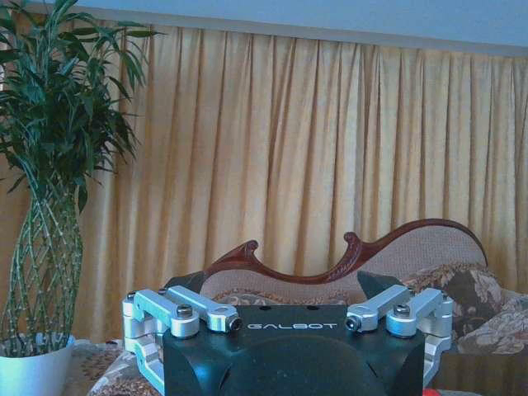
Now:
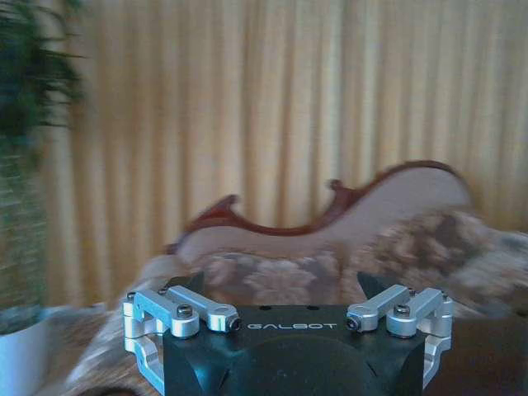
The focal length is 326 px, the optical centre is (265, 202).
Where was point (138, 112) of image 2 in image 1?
[174, 163]
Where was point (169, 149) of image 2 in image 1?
[198, 197]
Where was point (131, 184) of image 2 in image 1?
[161, 226]
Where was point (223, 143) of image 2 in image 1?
[248, 194]
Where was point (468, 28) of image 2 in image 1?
[480, 100]
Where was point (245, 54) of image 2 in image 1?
[273, 117]
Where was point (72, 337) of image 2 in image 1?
[88, 371]
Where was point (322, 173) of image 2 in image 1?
[340, 228]
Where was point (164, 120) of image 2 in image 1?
[197, 171]
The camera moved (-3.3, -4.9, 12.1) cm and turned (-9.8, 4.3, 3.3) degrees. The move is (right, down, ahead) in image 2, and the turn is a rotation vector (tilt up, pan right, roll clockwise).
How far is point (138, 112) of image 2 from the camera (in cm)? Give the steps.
Same point in image 1: (174, 163)
Lens distortion: small
Corrected for the turn = (174, 163) rotated by (9.8, -4.3, -3.3) degrees = (139, 109)
Disparity in y = 109 - 112 = -3 px, too small to triangulate
Estimated depth ~ 206.7 cm
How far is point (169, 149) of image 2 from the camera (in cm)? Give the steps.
Same point in image 1: (198, 197)
Lens distortion: small
Corrected for the turn = (198, 197) rotated by (9.8, -4.3, -3.3) degrees = (169, 145)
Disparity in y = 145 - 149 = -4 px, too small to triangulate
Estimated depth ~ 212.8 cm
